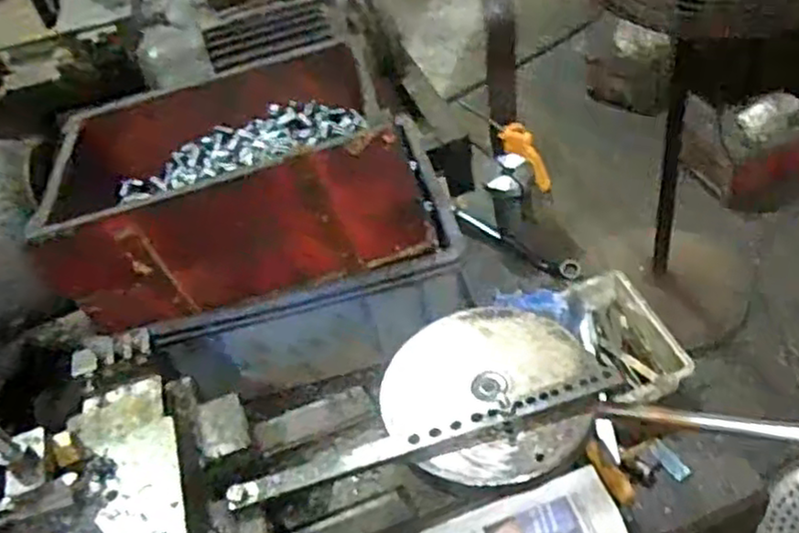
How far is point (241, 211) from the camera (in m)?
0.729
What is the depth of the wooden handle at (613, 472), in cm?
66.1
